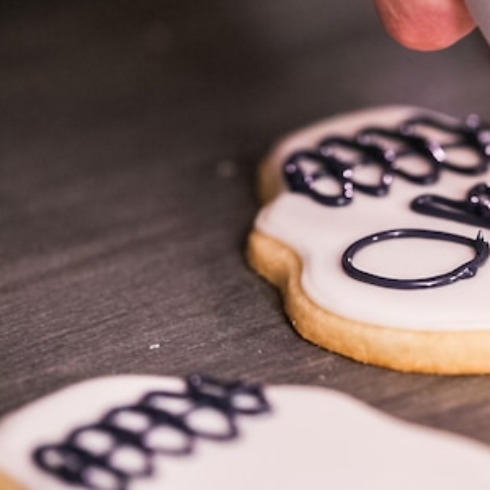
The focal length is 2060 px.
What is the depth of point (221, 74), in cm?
44.5
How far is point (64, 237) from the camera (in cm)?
38.3
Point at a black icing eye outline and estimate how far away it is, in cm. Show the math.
Position in the image: (425, 280)
Edge pixels: (342, 262), (489, 255)
Span in pixels = √((489 − 342)² + (262 − 255)²) = 147 px
Actual span ≈ 2.4 cm
Depth = focal length × actual span / span in pixels = 2060 × 2.4 / 147 = 33.6 cm
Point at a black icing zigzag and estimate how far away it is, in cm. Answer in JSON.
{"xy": [399, 147], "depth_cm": 38.9}
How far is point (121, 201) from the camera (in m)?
0.395
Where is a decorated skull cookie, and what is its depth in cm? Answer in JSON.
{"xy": [461, 247], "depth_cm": 35.1}
